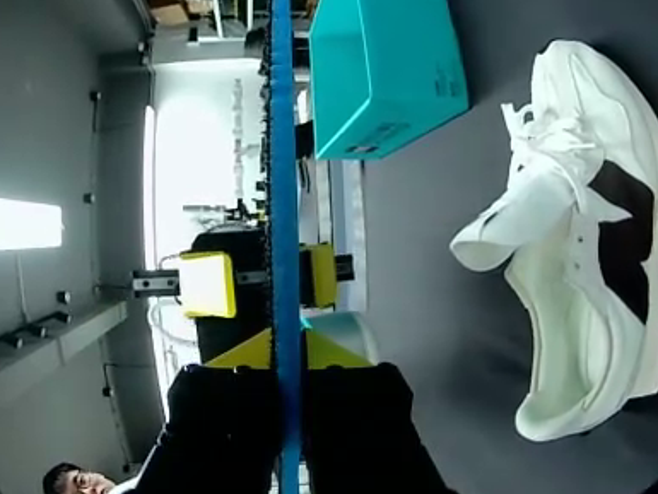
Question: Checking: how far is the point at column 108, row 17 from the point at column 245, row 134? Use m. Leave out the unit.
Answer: 2.43

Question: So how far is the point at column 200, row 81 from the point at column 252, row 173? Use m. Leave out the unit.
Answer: 1.53

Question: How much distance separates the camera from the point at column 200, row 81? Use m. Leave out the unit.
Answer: 4.21

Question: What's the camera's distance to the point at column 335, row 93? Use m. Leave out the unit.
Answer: 0.74

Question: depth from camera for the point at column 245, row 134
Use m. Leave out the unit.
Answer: 4.29

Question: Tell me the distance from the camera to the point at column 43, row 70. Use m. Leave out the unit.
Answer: 2.59

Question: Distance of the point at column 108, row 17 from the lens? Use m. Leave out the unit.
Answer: 3.15

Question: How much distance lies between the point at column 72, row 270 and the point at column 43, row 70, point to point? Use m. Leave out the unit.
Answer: 2.41

